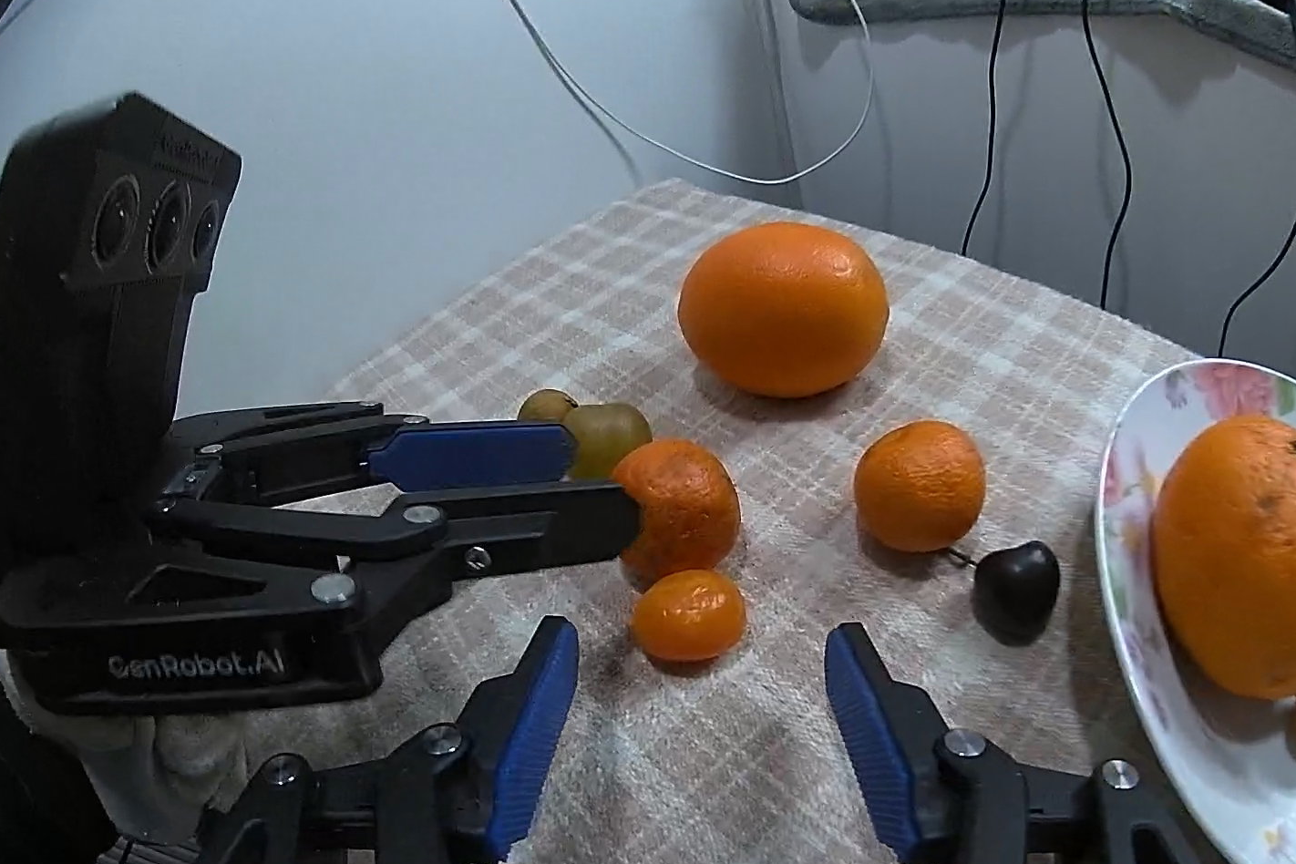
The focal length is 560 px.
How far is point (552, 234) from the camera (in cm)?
37.7
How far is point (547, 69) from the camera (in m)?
0.30
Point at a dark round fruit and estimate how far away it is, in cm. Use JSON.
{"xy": [1018, 582], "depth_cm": 12.3}
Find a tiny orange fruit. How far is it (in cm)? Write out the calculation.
Location: (689, 615)
Edge pixels: (632, 616), (745, 616)
Apparent size = 745 - 632 = 113 px
Actual size ≈ 2.9 cm
Distance from the camera = focal length * actual size / apparent size = 560 * 2.9 / 113 = 14.4 cm
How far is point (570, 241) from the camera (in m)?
0.35
